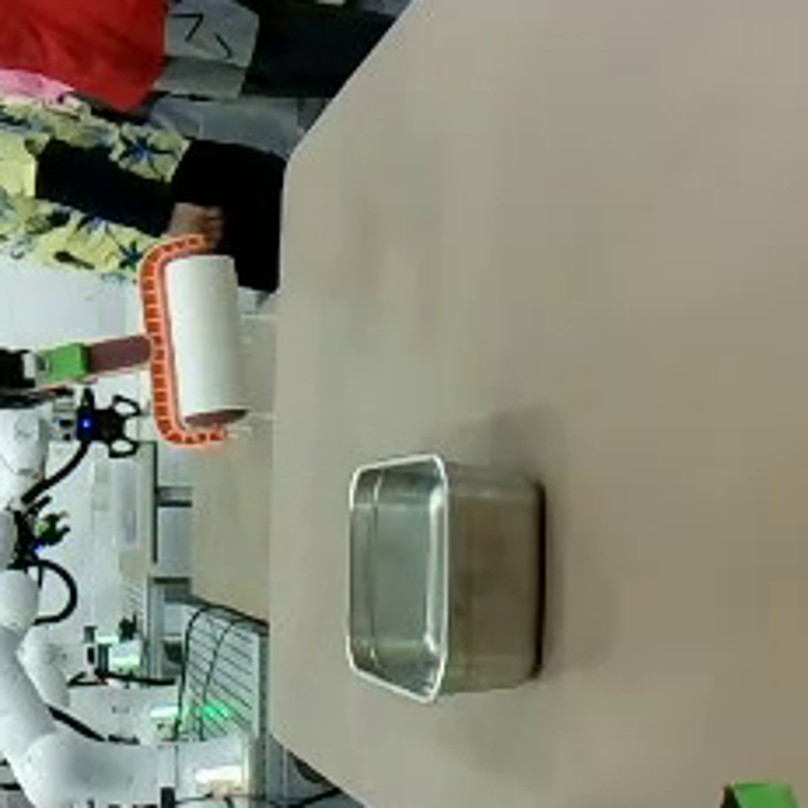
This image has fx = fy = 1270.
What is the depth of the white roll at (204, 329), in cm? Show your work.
True size ≈ 10.6 cm
Edges: (198, 256), (212, 424)
Size in pixels = sqrt((212 - 198)^2 + (424 - 256)^2) = 169 px
Distance = focal length * true size / size in pixels = 1270 * 10.6 / 169 = 79.7 cm
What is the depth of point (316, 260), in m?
1.139
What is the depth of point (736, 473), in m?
0.470
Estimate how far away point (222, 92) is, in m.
3.238
